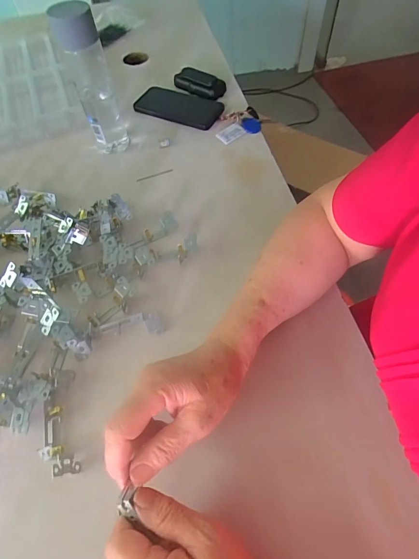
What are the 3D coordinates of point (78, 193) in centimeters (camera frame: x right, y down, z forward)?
(-21.2, -13.9, 53.2)

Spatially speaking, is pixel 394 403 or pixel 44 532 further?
pixel 44 532

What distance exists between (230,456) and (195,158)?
449 mm

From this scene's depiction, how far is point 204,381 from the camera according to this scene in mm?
277

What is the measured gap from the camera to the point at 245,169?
20.72 inches

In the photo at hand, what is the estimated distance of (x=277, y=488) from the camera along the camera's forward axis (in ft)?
1.041

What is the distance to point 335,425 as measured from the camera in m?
0.341

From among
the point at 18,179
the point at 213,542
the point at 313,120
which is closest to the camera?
the point at 213,542

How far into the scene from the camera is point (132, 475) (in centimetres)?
25.0

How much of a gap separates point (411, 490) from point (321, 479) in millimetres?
78

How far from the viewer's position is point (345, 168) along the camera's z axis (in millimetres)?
1279

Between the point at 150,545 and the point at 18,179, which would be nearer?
the point at 150,545

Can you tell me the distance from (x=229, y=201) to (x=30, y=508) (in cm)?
43.8

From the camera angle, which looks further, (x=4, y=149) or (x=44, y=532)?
(x=4, y=149)

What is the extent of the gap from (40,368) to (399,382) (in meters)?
0.365

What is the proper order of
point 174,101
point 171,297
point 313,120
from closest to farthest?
point 171,297, point 174,101, point 313,120

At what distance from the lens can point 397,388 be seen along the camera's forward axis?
0.823ft

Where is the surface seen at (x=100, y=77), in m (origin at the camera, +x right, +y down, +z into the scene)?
(-0.171, -0.314, 0.513)

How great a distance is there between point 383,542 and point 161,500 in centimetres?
19.9

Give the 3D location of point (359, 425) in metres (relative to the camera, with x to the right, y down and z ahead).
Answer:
(0.154, 0.150, 0.338)

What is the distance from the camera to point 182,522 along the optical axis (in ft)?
0.787

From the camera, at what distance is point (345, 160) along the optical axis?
1.255 meters

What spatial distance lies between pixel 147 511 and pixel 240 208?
390 millimetres
